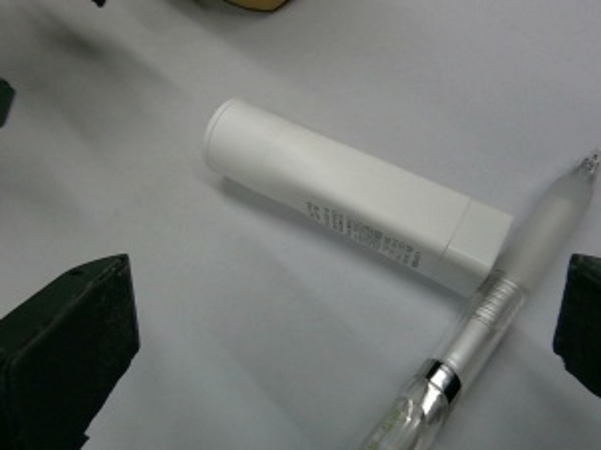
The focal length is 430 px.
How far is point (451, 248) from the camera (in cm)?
10.5
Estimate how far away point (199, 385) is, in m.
0.12
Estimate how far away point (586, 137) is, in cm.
13.7
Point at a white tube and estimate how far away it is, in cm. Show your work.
Position in the image: (417, 223)
Edges: (209, 129), (495, 258)
Apparent size = sqrt((495 - 209)^2 + (258 - 129)^2) = 314 px
Real size ≈ 8.5 cm
Distance from the camera = focal length * real size / apparent size = 430 * 8.5 / 314 = 11.6 cm
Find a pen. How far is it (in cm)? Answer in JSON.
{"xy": [399, 441], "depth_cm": 9.5}
